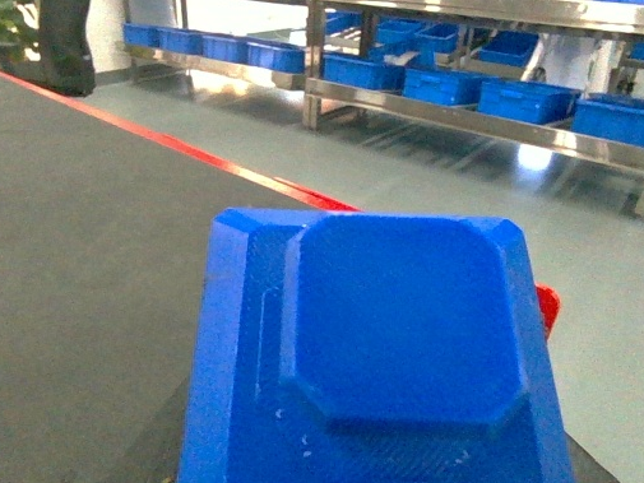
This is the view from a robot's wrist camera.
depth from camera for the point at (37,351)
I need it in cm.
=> about 38.7 cm
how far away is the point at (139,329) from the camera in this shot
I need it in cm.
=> about 42.0 cm
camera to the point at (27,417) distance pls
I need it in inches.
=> about 13.0 in
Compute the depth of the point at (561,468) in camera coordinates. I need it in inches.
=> about 2.6 in
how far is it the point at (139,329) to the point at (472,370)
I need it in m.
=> about 0.399 m
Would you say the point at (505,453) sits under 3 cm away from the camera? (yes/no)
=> no
